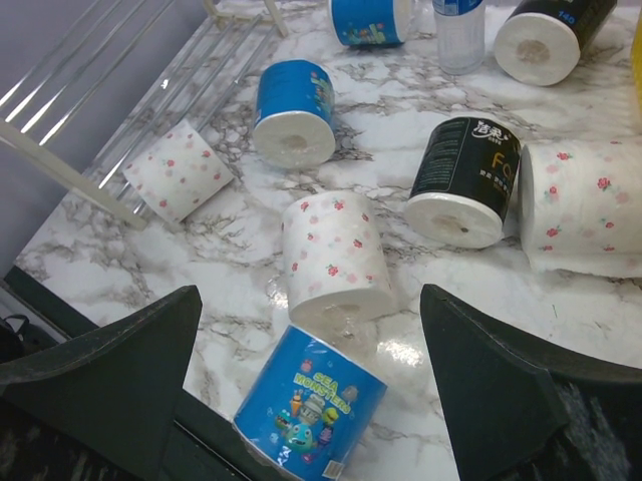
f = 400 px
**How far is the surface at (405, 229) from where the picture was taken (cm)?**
48.0 centimeters

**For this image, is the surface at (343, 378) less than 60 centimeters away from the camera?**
yes

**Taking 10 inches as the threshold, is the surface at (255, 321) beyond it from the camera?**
yes

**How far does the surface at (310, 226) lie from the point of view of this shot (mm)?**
400 millimeters

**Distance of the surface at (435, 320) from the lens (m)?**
0.128 meters

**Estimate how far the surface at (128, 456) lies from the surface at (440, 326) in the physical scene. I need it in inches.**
3.6 inches

